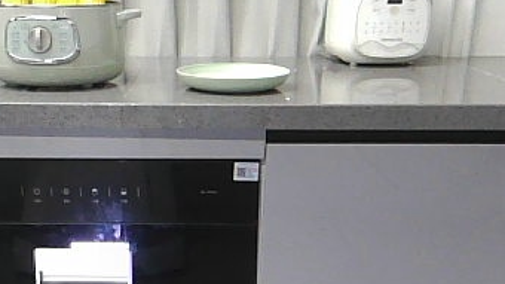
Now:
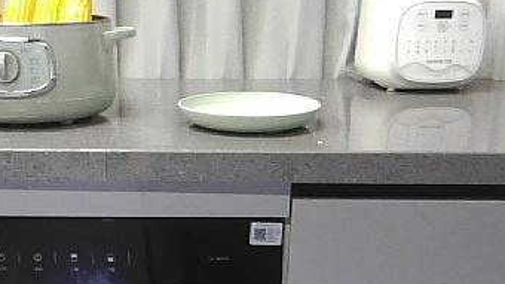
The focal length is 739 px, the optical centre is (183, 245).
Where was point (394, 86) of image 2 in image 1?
[355, 61]
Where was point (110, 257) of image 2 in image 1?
[123, 191]
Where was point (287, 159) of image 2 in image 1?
[262, 111]
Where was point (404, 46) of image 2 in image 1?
[363, 27]
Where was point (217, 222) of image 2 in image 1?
[207, 162]
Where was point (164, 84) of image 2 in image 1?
[162, 60]
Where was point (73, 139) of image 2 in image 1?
[93, 97]
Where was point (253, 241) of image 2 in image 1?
[236, 178]
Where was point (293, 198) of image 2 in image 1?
[267, 143]
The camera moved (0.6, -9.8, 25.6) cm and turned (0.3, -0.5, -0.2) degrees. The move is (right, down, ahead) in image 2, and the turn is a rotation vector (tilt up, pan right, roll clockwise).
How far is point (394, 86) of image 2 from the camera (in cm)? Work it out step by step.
In image 1: (355, 61)
Lens distortion: small
Without the rotation = (355, 61) rotated by (-0.3, 0.5, 0.2) degrees = (362, 65)
Parallax in x = 362 - 394 = -32 px
Pixels from centre = 362 - 183 = 179 px
Depth = (focal length * move right - pixels from centre * move ahead) / parallax = (739 * 0.6 - 179 * 25.6) / (-32) = (443.4 - 4582.4) / (-32) = -4139 / (-32) = 129.3 cm
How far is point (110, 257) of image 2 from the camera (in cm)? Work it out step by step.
In image 1: (123, 191)
Lens distortion: small
Without the rotation = (123, 191) rotated by (-0.3, 0.5, 0.2) degrees = (130, 195)
Parallax in y = 195 - 257 = -62 px
Pixels from centre = 195 - 245 = -50 px
Depth = (focal length * move down - pixels from centre * move ahead) / parallax = (739 * (-9.8) - (-50) * 25.6) / (-62) = (-7242.2 - (-1280)) / (-62) = -5962.2 / (-62) = 96.2 cm
